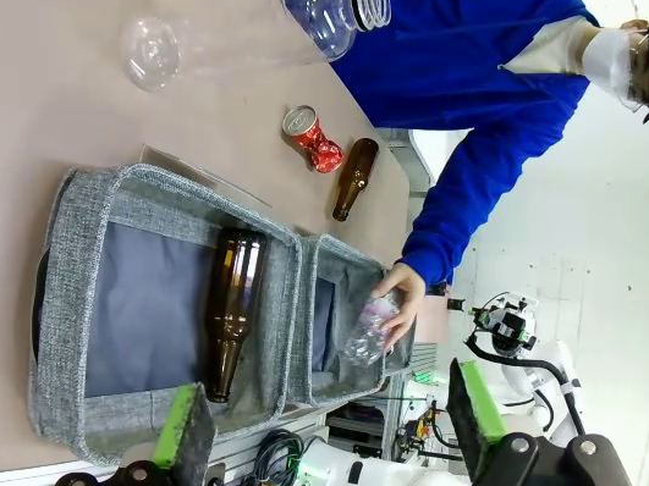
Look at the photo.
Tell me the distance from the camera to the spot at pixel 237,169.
approximately 20.8 in

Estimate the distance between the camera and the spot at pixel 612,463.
approximately 3.1 in

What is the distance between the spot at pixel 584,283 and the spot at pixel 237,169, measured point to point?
approximately 128.5 in

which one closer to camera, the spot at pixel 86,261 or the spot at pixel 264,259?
the spot at pixel 86,261

